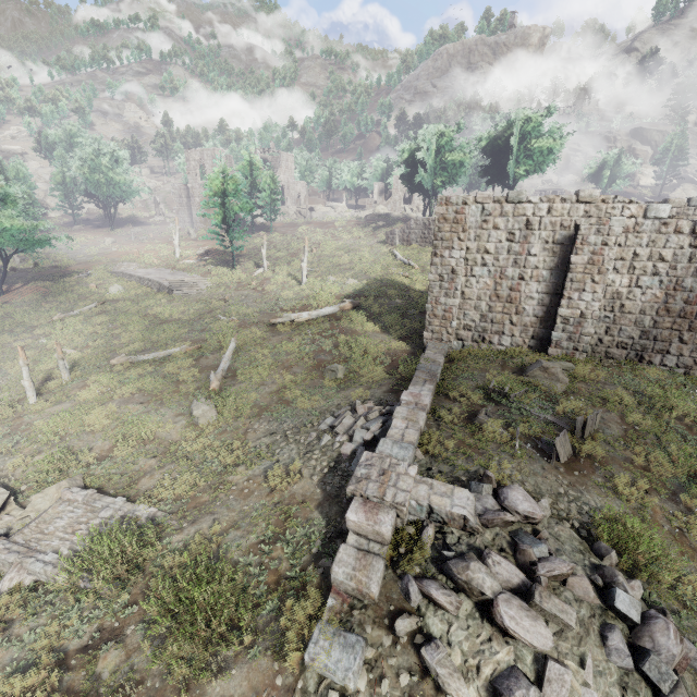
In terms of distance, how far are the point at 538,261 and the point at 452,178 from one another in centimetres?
2979

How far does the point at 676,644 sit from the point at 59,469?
49.0 ft

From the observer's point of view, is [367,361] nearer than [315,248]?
Yes

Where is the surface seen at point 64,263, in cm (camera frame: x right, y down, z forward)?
(-3363, -1013, 4131)

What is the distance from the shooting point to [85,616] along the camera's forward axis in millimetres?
6441

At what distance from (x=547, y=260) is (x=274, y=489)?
12590 millimetres

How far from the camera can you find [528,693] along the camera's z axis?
4785mm

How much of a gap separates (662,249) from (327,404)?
12.9 metres

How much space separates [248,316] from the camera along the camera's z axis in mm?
20828

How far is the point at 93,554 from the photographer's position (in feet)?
22.8

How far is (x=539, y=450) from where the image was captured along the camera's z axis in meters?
9.37

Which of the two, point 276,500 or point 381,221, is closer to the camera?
point 276,500

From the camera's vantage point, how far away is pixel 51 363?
1752 centimetres

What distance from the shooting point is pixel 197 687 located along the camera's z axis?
212 inches

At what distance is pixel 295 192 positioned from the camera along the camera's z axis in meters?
74.8

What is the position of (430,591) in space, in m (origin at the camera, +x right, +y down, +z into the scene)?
(1.36, 4.03, 5.77)

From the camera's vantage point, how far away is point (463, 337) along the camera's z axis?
15.6m

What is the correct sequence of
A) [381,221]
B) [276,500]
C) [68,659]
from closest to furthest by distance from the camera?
[68,659] < [276,500] < [381,221]

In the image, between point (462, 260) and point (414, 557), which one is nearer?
point (414, 557)

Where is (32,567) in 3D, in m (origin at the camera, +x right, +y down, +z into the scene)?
(-6.46, 4.48, 7.11)

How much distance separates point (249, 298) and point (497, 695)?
2517cm

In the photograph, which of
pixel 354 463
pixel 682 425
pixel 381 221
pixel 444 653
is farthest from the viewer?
pixel 381 221

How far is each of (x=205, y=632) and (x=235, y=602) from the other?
0.67 metres
